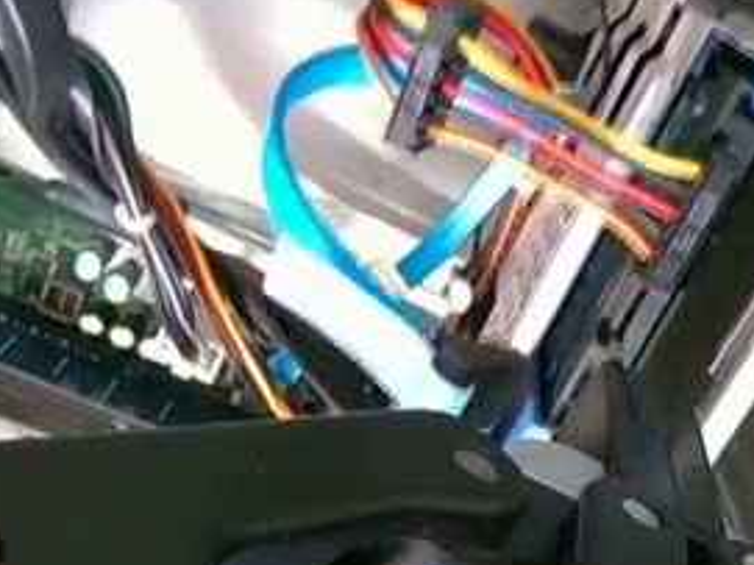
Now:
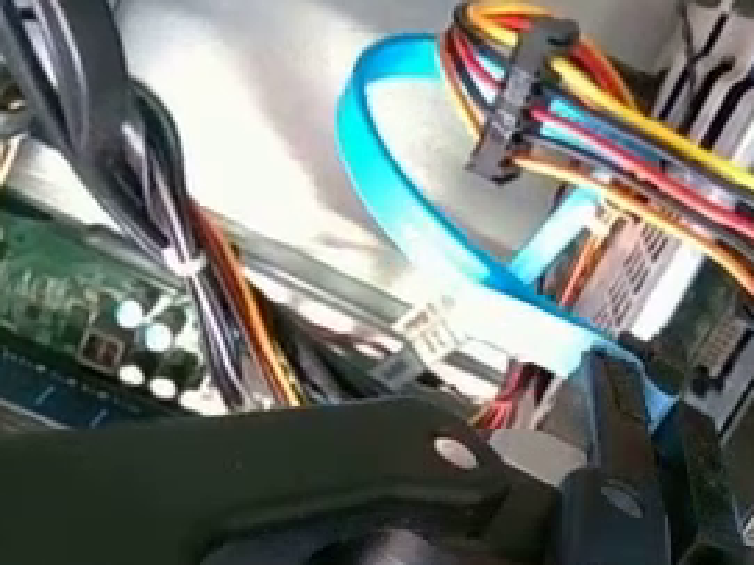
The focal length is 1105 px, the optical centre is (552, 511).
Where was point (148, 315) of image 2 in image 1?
[106, 267]
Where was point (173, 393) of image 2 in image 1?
[132, 342]
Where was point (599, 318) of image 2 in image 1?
[522, 272]
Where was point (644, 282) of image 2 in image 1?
[555, 242]
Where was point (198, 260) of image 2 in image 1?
[148, 217]
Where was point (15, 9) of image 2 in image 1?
out of view
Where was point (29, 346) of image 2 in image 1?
out of view
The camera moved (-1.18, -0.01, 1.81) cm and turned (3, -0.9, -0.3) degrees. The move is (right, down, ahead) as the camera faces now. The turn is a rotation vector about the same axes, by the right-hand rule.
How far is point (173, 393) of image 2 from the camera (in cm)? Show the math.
Match in image 1: (132, 342)
Lens distortion: small
With the camera's turn undone = (132, 342) rotated by (-3, 0.9, 0.3) degrees = (155, 399)
Shift in x = 155 - 173 = -18 px
Pixels from centre = 155 - 552 = -397 px
Depth = (focal length * move right - pixels from centre * move ahead) / shift = (1105 * (-1.18) - (-397) * 1.81) / (-18) = (-1303.9 - (-718.57)) / (-18) = -585.33 / (-18) = 32.5 cm
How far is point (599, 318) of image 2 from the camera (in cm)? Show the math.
Match in image 1: (522, 272)
Lens distortion: small
With the camera's turn undone = (522, 272) rotated by (-3, 0.9, 0.3) degrees = (541, 332)
Shift in x = 541 - 599 = -58 px
Pixels from centre = 541 - 552 = -11 px
Depth = (focal length * move right - pixels from centre * move ahead) / shift = (1105 * (-1.18) - (-11) * 1.81) / (-58) = (-1303.9 - (-19.91)) / (-58) = -1283.99 / (-58) = 22.1 cm
